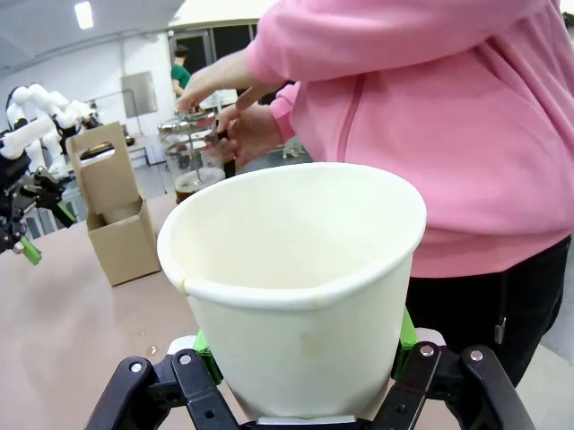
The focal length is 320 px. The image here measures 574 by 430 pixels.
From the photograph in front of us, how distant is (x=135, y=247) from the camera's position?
43.1 cm

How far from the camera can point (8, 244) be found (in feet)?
0.994

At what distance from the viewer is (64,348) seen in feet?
1.014

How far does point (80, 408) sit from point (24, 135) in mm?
305

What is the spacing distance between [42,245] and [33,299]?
10.39 inches

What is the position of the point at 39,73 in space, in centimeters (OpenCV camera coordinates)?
(-452.9, -271.5, 427.8)

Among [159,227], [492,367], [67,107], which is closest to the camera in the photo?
[492,367]

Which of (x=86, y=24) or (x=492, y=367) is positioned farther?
(x=86, y=24)

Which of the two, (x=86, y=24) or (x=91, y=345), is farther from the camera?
(x=86, y=24)

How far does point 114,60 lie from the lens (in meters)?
4.927

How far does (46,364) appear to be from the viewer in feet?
0.931

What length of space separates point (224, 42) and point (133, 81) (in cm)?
194.0

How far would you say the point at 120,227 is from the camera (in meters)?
0.409

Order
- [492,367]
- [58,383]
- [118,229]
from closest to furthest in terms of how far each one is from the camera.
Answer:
1. [492,367]
2. [58,383]
3. [118,229]

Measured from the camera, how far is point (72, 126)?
5.566ft

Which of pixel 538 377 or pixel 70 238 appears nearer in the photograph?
pixel 70 238

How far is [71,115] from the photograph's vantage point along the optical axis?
1.682 meters

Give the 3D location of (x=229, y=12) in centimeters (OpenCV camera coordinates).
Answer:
(-112.8, -407.3, 538.4)

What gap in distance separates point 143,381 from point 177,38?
6.681 metres

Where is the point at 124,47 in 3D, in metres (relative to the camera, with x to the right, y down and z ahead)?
(-3.029, -3.257, 4.927)

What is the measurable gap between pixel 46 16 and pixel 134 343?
15.021 feet

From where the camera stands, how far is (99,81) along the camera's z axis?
4915 mm

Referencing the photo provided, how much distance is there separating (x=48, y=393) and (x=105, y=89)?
627.9cm
